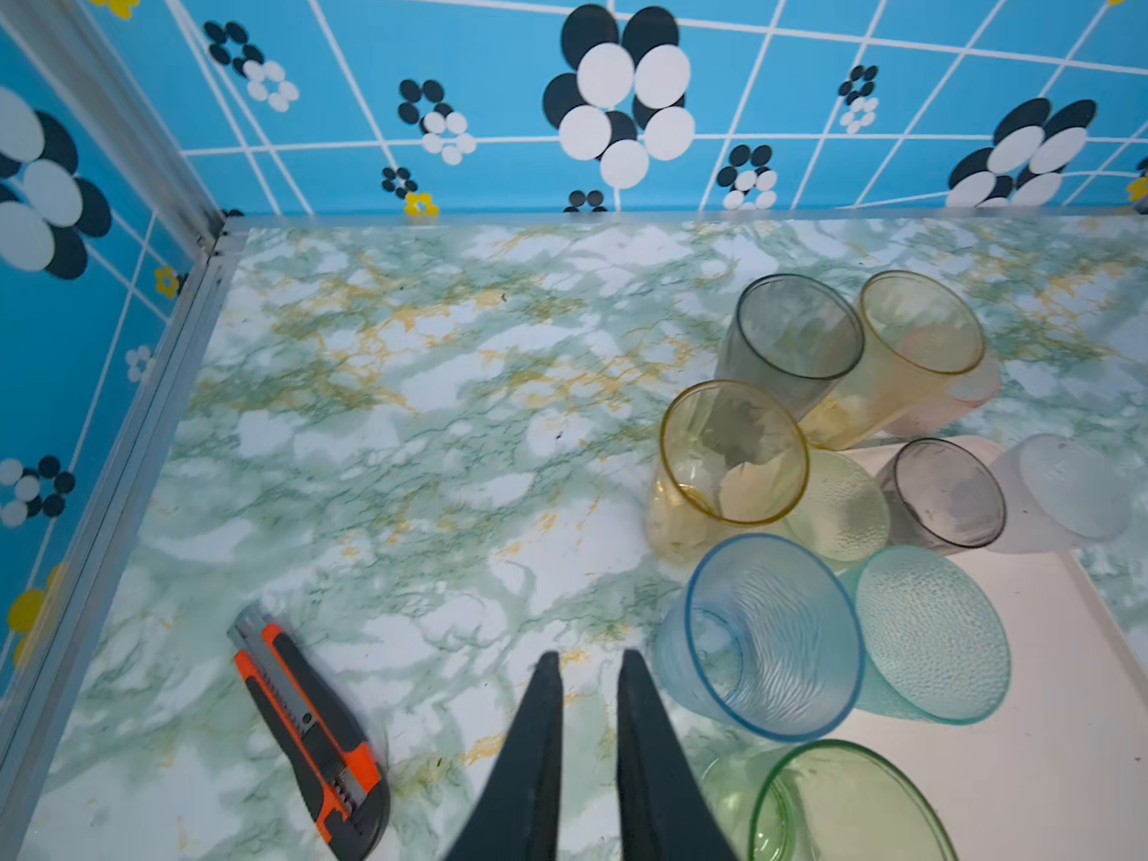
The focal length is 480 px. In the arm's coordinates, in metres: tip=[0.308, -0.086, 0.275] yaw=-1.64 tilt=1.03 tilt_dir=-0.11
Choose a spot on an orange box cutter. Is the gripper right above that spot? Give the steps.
Orange box cutter: at (319, 736)
Going straight down, the gripper lands at: (555, 713)
Gap right in the image ≈ -0.144 m
Gap up in the image ≈ -0.011 m
Image right, in the arm's axes = (cos(yaw), sin(yaw)) = (cos(-1.64), sin(-1.64)) = (-0.069, -0.998)
Image up, in the arm's axes = (-sin(yaw), cos(yaw)) = (0.998, -0.069)
Move = gap right × image right + gap up × image up = -0.144 × (-0.069, -0.998) + (-0.011) × (0.998, -0.069) = (-0.001, 0.144) m
Goal = tip + move = (0.308, -0.086) + (-0.001, 0.144) = (0.307, 0.058) m
Length of the move = √((-0.001)² + 0.144²) = 0.144 m
Lined up (within 0.02 m)? 0.144 ≥ 0.02, so no
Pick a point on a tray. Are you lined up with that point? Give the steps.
Tray: at (1074, 778)
Going straight down, the gripper lands at: (555, 713)
Gap right in the image ≈ 0.337 m
Gap up in the image ≈ -0.039 m
Image right, in the arm's axes = (cos(yaw), sin(yaw)) = (cos(-1.64), sin(-1.64)) = (-0.069, -0.998)
Image up, in the arm's axes = (-sin(yaw), cos(yaw)) = (0.998, -0.069)
Move = gap right × image right + gap up × image up = 0.337 × (-0.069, -0.998) + (-0.039) × (0.998, -0.069) = (-0.062, -0.334) m
Goal = tip + move = (0.308, -0.086) + (-0.062, -0.334) = (0.246, -0.420) m
Length of the move = √((-0.062)² + (-0.334)²) = 0.340 m
Lined up (within 0.02 m)? 0.340 ≥ 0.02, so no
